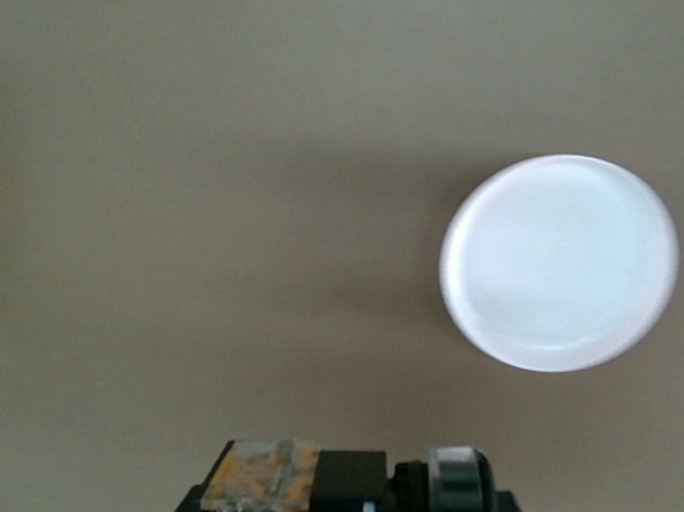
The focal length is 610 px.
Operator: is the point at [558, 265] further away than 1 meter from cam
Robot: no
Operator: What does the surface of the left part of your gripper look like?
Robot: It has a mottled, blotchy look in orange, brown and grey.
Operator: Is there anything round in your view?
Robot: Yes, there is a round plate on the right side.
Operator: What distance separates the spot at [475, 134] from the camera? I need it in metres.
Robot: 0.477
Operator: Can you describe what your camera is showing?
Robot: A white, plate-like round dish sits on a plain greyish-brown surface, with parts of my gripper visible along the bottom edge.
Operator: Check whether the distance from the camera to the spot at [232, 304] is below 0.9 meters.
Robot: yes
